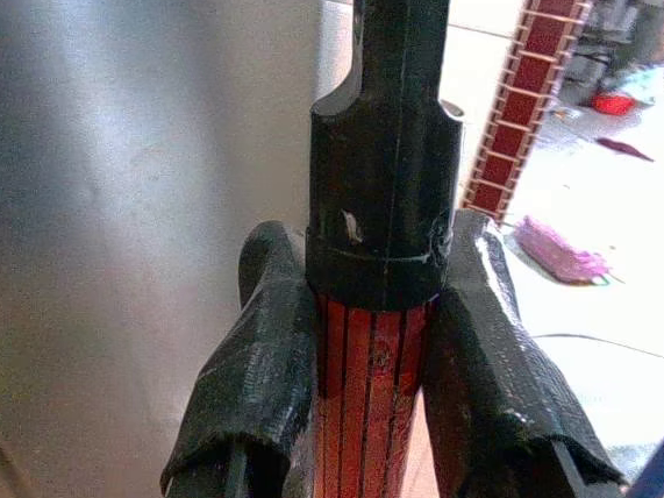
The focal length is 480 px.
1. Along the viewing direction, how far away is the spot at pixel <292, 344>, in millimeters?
about 67 mm
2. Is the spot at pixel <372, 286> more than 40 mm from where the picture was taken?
yes
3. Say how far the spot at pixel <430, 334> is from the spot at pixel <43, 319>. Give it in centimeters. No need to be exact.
about 47 cm
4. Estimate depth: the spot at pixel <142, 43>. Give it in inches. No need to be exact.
about 17 in
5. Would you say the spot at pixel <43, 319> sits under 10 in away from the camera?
no
